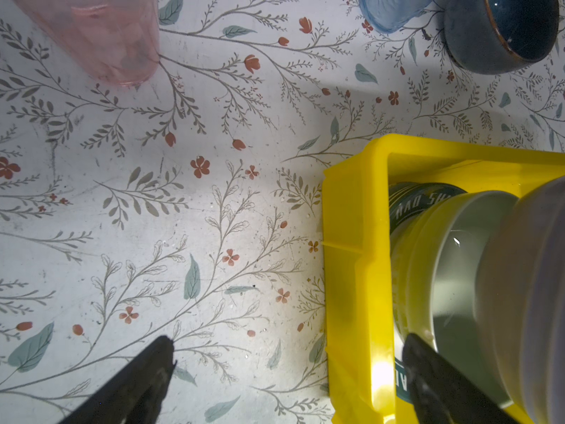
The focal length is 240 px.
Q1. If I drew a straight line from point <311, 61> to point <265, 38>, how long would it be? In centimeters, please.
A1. 5.1 cm

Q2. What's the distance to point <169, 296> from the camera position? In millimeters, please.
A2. 199 mm

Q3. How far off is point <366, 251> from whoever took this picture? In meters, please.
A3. 0.158 m

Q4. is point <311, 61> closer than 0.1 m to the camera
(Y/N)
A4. N

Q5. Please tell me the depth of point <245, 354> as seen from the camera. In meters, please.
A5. 0.218 m

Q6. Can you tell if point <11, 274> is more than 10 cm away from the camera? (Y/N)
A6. Y

